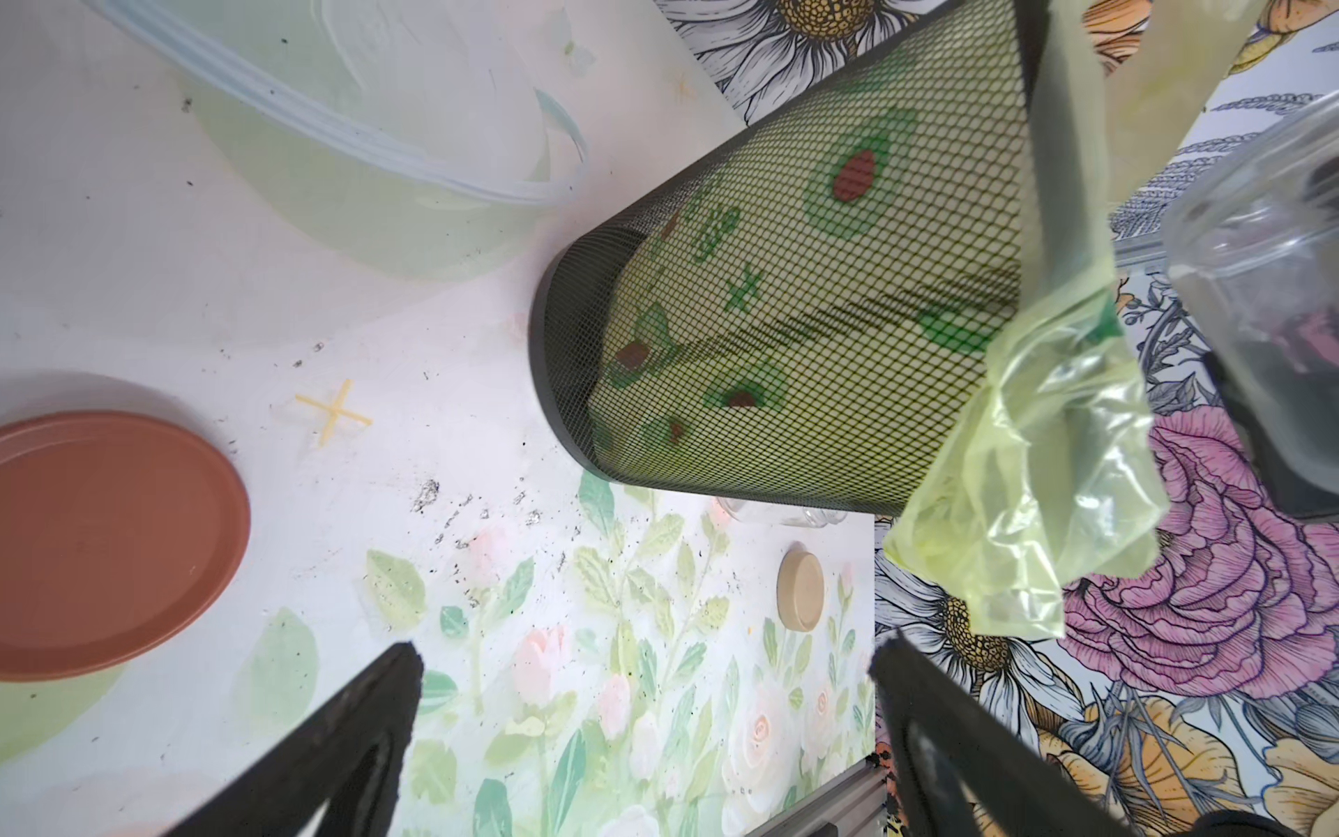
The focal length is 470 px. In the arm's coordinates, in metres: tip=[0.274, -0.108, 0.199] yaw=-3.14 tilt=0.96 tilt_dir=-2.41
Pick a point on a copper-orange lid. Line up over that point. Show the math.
Copper-orange lid: pixel (123, 501)
Spot straight below the gripper: (360, 549)
Offset right in the picture ≈ -0.078 m
Offset up in the picture ≈ 0.027 m
Picture right, in the arm's axes = (cos(yaw), sin(yaw)) = (cos(-3.14), sin(-3.14)) = (-1.000, -0.002)
Picture up, in the arm's axes = (-sin(yaw), cos(yaw)) = (0.002, -1.000)
Move = offset right * picture right + offset up * picture up = -0.078 * (-1.000, -0.002) + 0.027 * (0.002, -1.000) = (0.078, -0.027) m
Goal = tip + move = (0.274, -0.108) + (0.078, -0.027) = (0.352, -0.135) m
Distance to move = sqrt(0.078^2 + (-0.027)^2) = 0.083 m
Lined up to begin with (within 0.02 m)? 0.083 >= 0.02, so no
